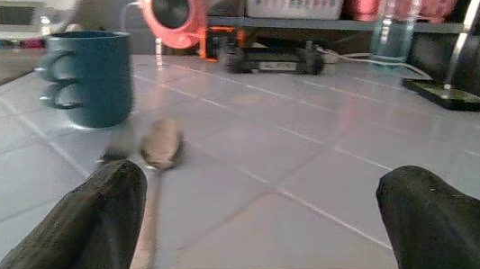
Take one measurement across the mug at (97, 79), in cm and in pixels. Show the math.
Real size ~ 8.3 cm
Opposite edges: (44, 79), (131, 79)
Size in pixels = 131 - 44 = 87 px
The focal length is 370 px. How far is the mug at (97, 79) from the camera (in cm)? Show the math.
Distance = focal length * real size / size in pixels = 370 * 8.3 / 87 = 35.3 cm
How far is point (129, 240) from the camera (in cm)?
9.0
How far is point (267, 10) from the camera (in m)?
0.828
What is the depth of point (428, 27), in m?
0.835
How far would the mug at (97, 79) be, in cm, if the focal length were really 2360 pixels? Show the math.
Distance = focal length * real size / size in pixels = 2360 * 8.3 / 87 = 225.1 cm
